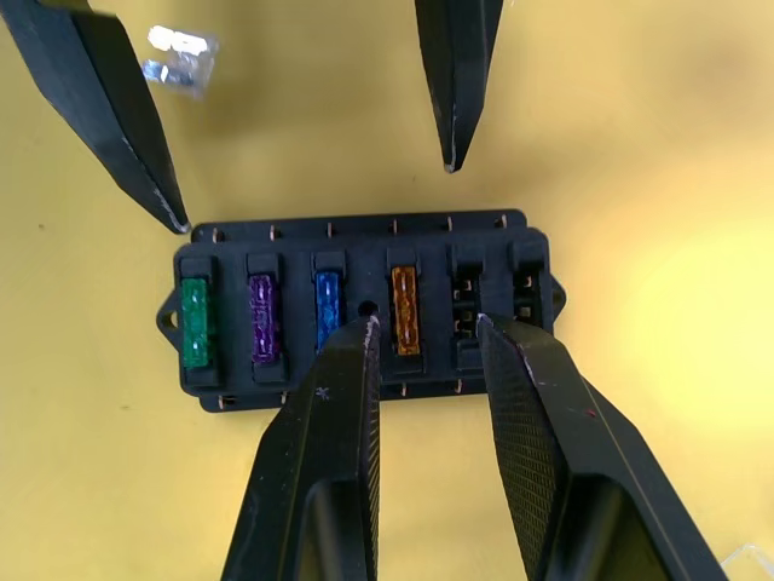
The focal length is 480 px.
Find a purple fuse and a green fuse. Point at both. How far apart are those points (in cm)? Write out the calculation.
Purple fuse: pixel (261, 283), depth ≈ 11.6 cm
Green fuse: pixel (197, 326), depth ≈ 11.5 cm
Difference in the image plane ≈ 1.8 cm
Depth difference = 11.6 − 11.5 = 0.1 cm
Straight-line distance = √(difference in the image plane² + depth difference²) = √(1.8² + 0.1²) = 1.8 cm
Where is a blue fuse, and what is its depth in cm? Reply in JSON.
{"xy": [327, 281], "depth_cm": 11.7}
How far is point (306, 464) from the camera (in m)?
0.060
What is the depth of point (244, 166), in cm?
13.8
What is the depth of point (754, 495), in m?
0.143
